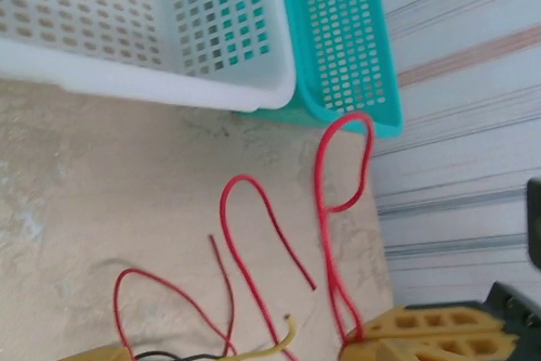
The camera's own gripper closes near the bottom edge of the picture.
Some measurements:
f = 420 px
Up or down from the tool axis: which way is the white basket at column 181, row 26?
You'd move up.

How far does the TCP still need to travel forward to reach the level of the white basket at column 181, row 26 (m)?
Something like 0.33 m.

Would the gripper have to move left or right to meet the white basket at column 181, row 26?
Left, no doubt.

